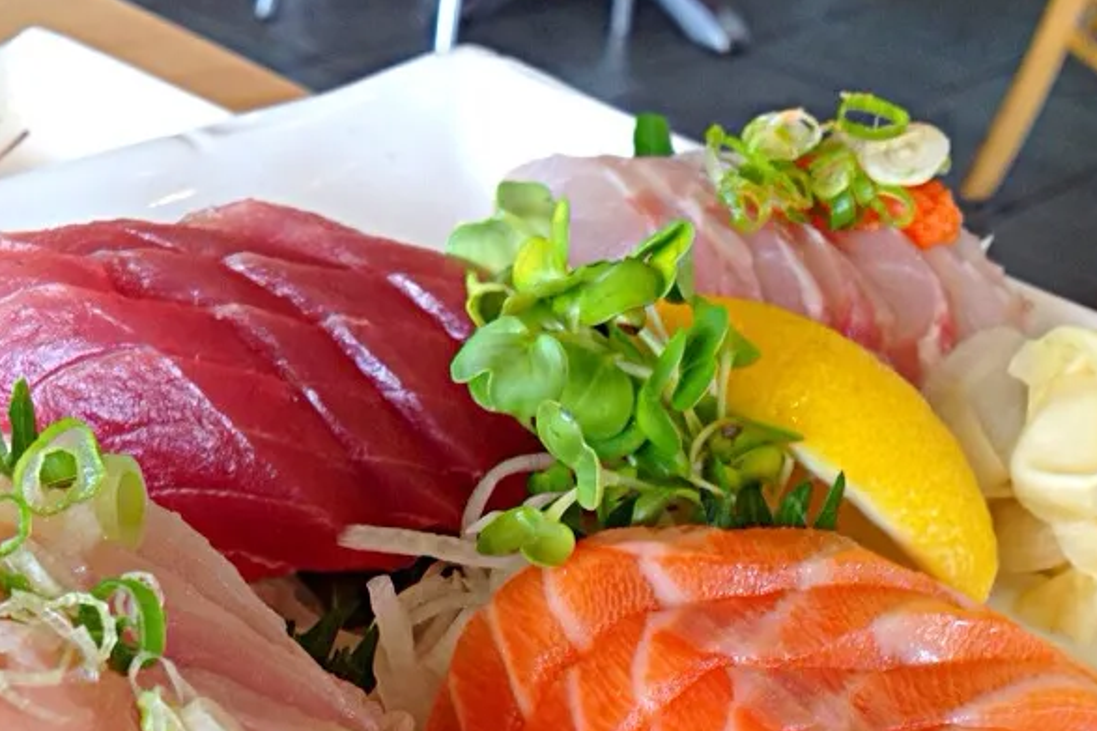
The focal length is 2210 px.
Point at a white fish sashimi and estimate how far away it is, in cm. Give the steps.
Position in the image: (789, 257)
Edge pixels: (512, 174), (1021, 324)
Size in the image = sqrt((1021 - 512)**2 + (324 - 174)**2) = 531 px
Physical size ~ 8.0 cm
Depth = focal length * physical size / size in the image = 2210 * 8.0 / 531 = 33.3 cm
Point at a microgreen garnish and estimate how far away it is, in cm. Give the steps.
Position in the image: (606, 382)
Edge pixels: (498, 191), (699, 520)
Size in the image = sqrt((699 - 498)**2 + (520 - 191)**2) = 386 px
Physical size ~ 4.8 cm
Depth = focal length * physical size / size in the image = 2210 * 4.8 / 386 = 27.5 cm
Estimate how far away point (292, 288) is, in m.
0.291
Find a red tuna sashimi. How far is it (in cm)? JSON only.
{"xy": [215, 329], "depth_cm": 28.1}
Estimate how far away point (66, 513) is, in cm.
22.4
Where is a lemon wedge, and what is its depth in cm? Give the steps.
Position in the image: (866, 442)
Edge pixels: (724, 300), (993, 580)
Size in the image = sqrt((993 - 724)**2 + (580 - 300)**2) = 388 px
Physical size ~ 5.1 cm
Depth = focal length * physical size / size in the image = 2210 * 5.1 / 388 = 29.0 cm
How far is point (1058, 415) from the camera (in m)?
0.315
